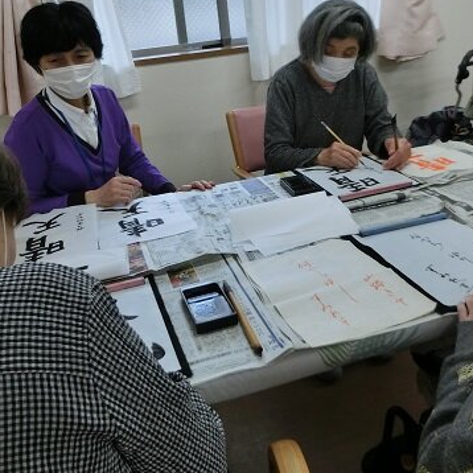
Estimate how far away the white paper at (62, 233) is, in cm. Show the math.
Edges: (16, 241), (97, 226)
Physical span ≈ 21.9 cm
Span in pixels = √((97 - 16)² + (241 - 226)²) = 82 px
Focal length ≈ 550 px
Depth = focal length · physical span / span in pixels = 550 · 21.9 / 82 = 146.9 cm
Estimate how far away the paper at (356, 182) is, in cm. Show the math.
Edges: (297, 170), (415, 182)
Physical span ≈ 36.8 cm
Span in pixels = √((415 - 297)² + (182 - 170)²) = 119 px
Depth = focal length · physical span / span in pixels = 550 · 36.8 / 119 = 170.1 cm
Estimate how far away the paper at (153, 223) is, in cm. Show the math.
Edges: (98, 235), (194, 219)
Physical span ≈ 26.4 cm
Span in pixels = √((194 - 98)² + (235 - 219)²) = 97 px
Depth = focal length · physical span / span in pixels = 550 · 26.4 / 97 = 149.7 cm
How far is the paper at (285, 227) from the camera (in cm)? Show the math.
Edges: (232, 240), (349, 210)
Physical span ≈ 30.9 cm
Span in pixels = √((349 - 232)² + (240 - 210)²) = 121 px
Depth = focal length · physical span / span in pixels = 550 · 30.9 / 121 = 140.5 cm
